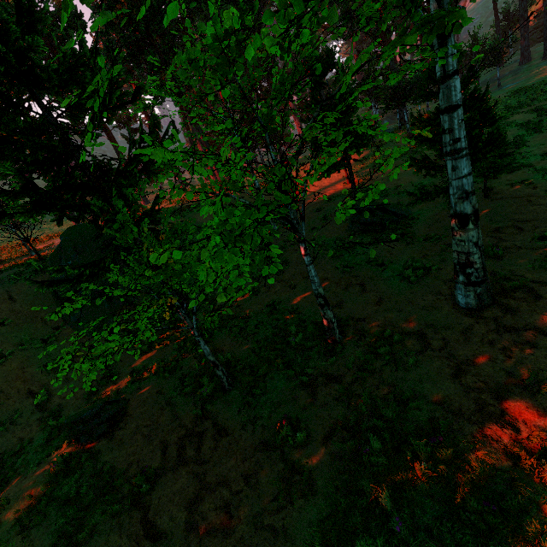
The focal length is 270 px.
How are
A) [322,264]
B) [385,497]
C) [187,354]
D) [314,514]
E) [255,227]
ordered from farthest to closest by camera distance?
1. [322,264]
2. [187,354]
3. [314,514]
4. [385,497]
5. [255,227]

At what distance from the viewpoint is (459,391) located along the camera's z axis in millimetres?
5379

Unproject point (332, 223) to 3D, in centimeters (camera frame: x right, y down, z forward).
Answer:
(356, -304, 1661)

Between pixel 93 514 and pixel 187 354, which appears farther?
pixel 187 354

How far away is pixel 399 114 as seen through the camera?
32.1 m

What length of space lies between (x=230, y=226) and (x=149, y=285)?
446 inches

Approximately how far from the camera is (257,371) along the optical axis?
784 centimetres

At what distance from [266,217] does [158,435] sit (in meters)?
6.46

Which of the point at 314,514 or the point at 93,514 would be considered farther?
the point at 93,514

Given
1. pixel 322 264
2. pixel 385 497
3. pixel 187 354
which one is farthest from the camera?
pixel 322 264

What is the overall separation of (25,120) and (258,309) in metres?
10.3

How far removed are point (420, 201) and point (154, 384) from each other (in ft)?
38.9

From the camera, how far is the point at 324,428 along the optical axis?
580 cm

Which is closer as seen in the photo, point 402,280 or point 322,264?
point 402,280

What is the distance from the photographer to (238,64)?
5055 millimetres

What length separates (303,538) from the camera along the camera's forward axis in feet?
14.4

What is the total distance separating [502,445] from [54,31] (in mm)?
40776

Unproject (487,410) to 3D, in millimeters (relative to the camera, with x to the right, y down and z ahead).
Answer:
(3841, 2461, 4906)

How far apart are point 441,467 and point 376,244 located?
9014 mm

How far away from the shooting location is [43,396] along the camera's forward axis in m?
10.8

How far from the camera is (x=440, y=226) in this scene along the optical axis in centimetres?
1174

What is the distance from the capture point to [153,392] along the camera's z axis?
28.2 feet

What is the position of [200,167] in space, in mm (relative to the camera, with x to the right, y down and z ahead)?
(-1193, -1737, 4465)
